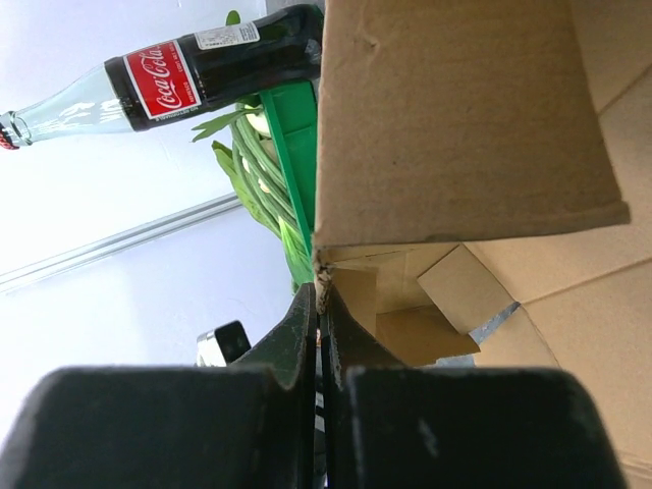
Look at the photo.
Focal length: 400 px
camera to the spot at (419, 87) distance pls
1) 8.1cm
2) 16.5cm
1) 8.1cm
farther from camera: the spot at (615, 231) than the spot at (522, 22)?
1) No
2) Yes
2) Yes
quick q: the spot at (263, 89) under 80cm from the cam?
1) Yes
2) No
1) Yes
I need to know which of the spot at (609, 206) and the spot at (201, 37) is farther from the camera.
1) the spot at (201, 37)
2) the spot at (609, 206)
1) the spot at (201, 37)
What depth would a depth sensor at the camera report for the spot at (489, 229)?
1) 35.6cm
2) 7.5cm
3) 16.4cm
4) 3.5cm
2) 7.5cm
